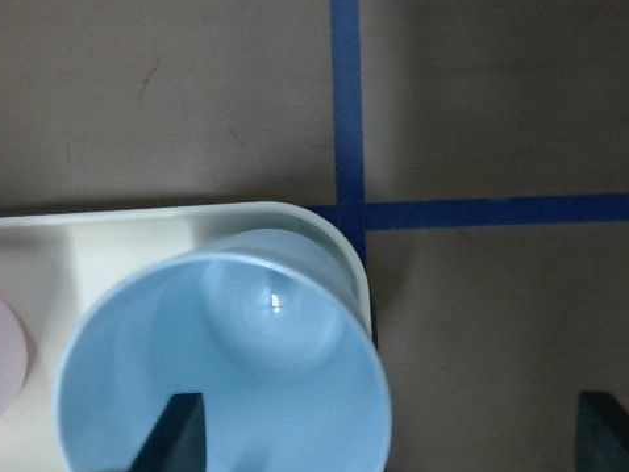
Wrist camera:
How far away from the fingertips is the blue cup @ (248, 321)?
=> The blue cup @ (248, 321) is 3.1 inches away.
